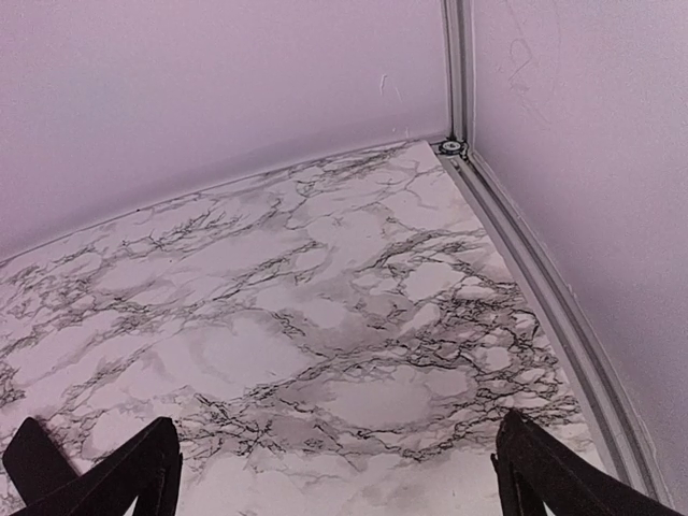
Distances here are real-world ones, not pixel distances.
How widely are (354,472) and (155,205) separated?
1.600 feet

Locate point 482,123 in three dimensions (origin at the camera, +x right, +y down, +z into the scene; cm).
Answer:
(21.1, -19.1, 48.3)

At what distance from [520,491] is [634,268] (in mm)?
252

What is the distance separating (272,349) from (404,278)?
0.136m

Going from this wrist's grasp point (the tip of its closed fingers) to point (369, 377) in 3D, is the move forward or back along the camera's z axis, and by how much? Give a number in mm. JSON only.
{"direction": "forward", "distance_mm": 184}

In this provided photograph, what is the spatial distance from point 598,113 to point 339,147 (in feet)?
1.214

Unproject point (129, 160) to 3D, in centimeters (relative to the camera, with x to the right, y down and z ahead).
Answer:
(-32.5, -15.0, 51.2)

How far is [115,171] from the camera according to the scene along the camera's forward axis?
0.519 meters

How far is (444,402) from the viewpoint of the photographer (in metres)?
0.250

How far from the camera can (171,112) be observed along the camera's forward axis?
473 mm

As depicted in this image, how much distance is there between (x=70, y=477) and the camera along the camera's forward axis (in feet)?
0.763

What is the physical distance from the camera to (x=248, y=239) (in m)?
0.427

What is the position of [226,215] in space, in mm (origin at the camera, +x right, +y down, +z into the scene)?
(-144, -53, 473)

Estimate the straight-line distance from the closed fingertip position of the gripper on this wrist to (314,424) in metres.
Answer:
0.181

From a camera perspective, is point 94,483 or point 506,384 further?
point 506,384

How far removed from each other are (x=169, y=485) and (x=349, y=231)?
33.8cm

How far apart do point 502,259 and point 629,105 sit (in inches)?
7.29

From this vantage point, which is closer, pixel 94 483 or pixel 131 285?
pixel 94 483

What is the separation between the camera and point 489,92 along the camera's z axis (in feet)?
1.413

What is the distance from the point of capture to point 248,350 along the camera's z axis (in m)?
0.317

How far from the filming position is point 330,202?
0.445 m

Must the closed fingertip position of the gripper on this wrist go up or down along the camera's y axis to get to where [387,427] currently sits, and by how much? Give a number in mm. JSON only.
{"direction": "down", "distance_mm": 72}

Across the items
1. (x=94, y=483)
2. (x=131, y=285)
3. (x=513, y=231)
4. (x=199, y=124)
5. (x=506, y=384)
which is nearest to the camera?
(x=94, y=483)

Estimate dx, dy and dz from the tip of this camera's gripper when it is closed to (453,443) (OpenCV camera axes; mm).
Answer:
(81, 78, 133)

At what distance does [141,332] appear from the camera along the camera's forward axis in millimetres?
355

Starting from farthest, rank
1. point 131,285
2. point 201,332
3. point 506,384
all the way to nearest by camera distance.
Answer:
1. point 131,285
2. point 201,332
3. point 506,384

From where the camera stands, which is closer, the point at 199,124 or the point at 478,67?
the point at 478,67
